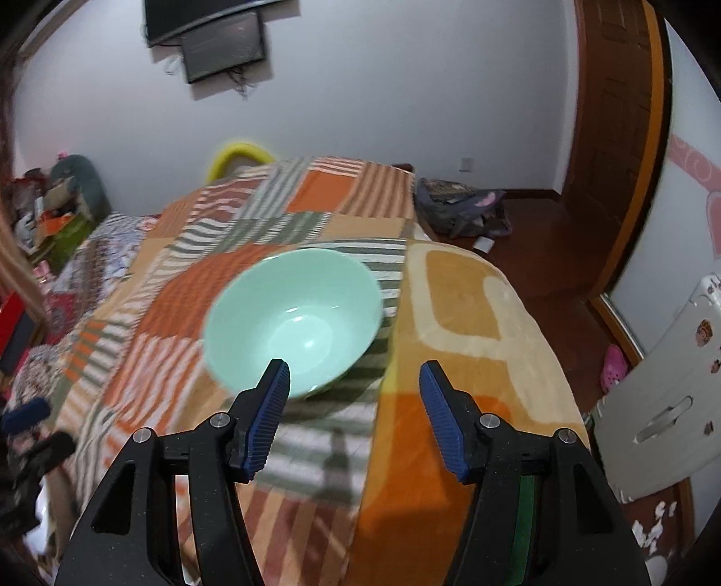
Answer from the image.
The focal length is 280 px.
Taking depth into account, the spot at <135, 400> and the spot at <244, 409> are 0.243 metres apart.
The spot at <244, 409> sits 0.079 metres from the camera.
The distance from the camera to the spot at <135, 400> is 0.210 metres.
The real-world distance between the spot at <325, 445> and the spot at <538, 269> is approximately 1.375 metres.
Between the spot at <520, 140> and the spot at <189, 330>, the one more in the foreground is the spot at <189, 330>.
